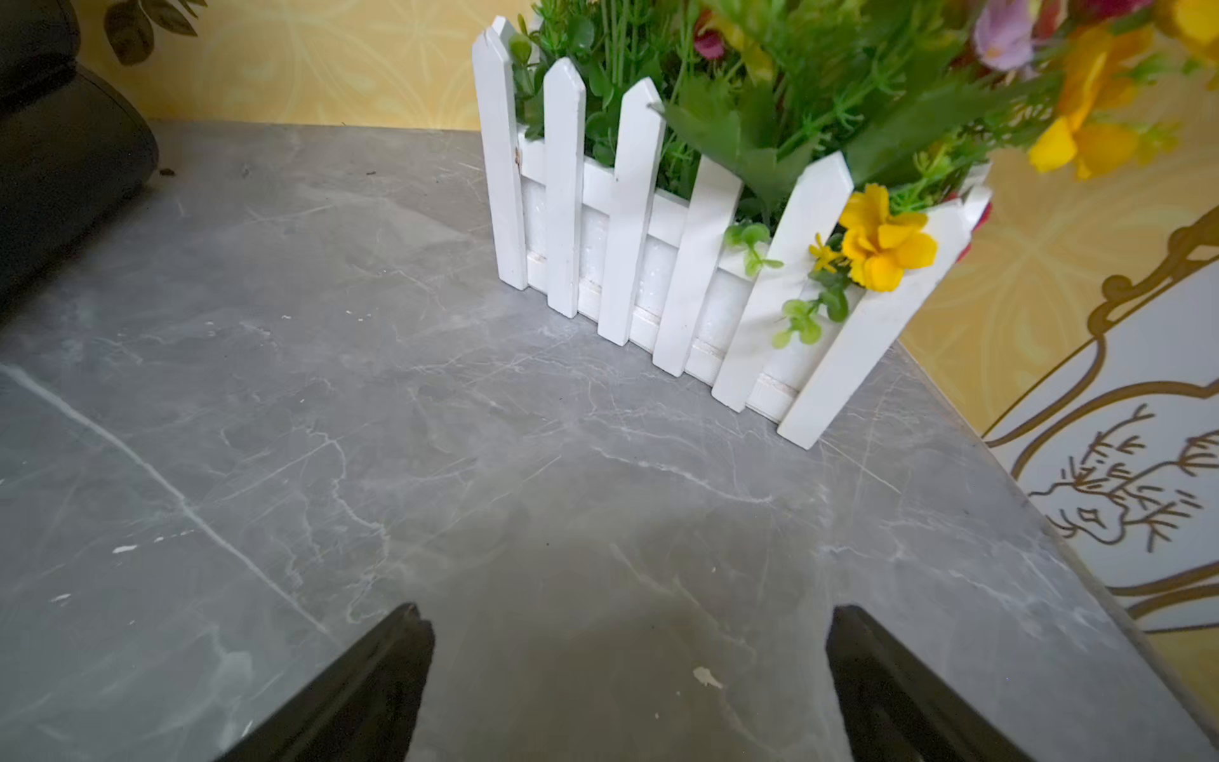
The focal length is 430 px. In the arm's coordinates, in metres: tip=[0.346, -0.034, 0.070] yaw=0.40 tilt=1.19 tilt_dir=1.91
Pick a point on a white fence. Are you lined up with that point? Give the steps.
White fence: at (628, 260)
Going straight down, the gripper lands at: (597, 682)
Gap right in the image ~ 0.003 m
Gap up in the image ~ 0.154 m
Image right, in the arm's axes = (cos(yaw), sin(yaw)) = (cos(0.40), sin(0.40)) = (0.921, 0.389)
Image up, in the arm's axes = (-sin(yaw), cos(yaw)) = (-0.389, 0.921)
Move = gap right * image right + gap up * image up = 0.003 * (0.921, 0.389) + 0.154 * (-0.389, 0.921) = (-0.057, 0.143) m
Target = tip + move = (0.346, -0.034) + (-0.057, 0.143) = (0.289, 0.109) m
Distance to move = sqrt((-0.057)**2 + 0.143**2) = 0.154 m
Lined up (within 0.02 m)? 0.154 >= 0.02, so no
